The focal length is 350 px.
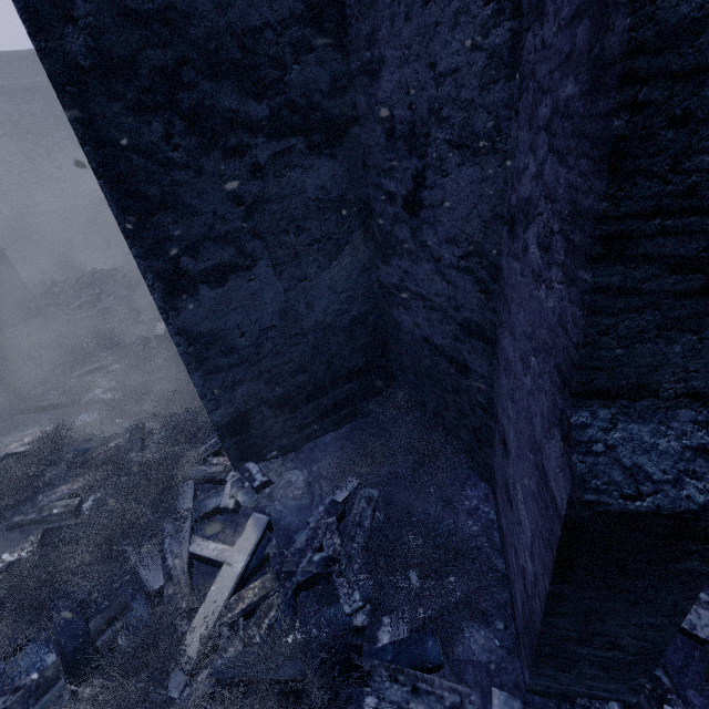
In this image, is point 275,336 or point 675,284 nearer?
point 675,284

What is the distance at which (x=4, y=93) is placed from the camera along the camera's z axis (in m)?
19.5

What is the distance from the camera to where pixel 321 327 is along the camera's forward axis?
4.29m

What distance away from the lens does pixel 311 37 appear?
10.3 ft

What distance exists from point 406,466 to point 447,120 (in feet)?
10.8

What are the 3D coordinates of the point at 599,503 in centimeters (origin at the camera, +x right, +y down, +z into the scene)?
(92, 56, 133)

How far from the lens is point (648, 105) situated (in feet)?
3.12

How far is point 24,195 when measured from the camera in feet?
57.5

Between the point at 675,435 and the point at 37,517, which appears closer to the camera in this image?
the point at 675,435

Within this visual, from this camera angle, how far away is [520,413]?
2242 mm

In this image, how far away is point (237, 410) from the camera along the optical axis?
4.16 metres

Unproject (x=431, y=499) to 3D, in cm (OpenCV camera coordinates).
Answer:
(84, 157, 385)

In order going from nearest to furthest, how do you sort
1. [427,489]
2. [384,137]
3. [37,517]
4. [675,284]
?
[675,284] → [384,137] → [427,489] → [37,517]

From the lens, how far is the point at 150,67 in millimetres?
2729

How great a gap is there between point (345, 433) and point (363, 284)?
2070mm

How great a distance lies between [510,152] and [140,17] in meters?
2.85

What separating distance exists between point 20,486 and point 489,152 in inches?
264

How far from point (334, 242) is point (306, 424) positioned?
236 centimetres

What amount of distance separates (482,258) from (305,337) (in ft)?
7.27

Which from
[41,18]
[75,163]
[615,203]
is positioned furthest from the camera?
[75,163]

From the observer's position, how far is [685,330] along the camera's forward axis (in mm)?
1204

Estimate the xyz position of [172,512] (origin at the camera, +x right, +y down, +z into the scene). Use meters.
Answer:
(-1.96, 1.69, 3.80)

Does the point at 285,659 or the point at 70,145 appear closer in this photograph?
the point at 285,659
